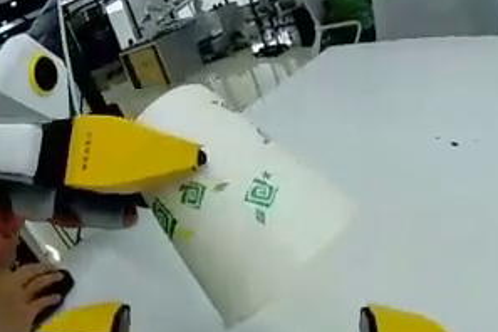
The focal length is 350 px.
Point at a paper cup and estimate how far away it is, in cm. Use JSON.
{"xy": [252, 215], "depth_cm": 12.1}
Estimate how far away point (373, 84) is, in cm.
75.8
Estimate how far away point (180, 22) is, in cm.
500.6
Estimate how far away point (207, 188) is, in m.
0.128
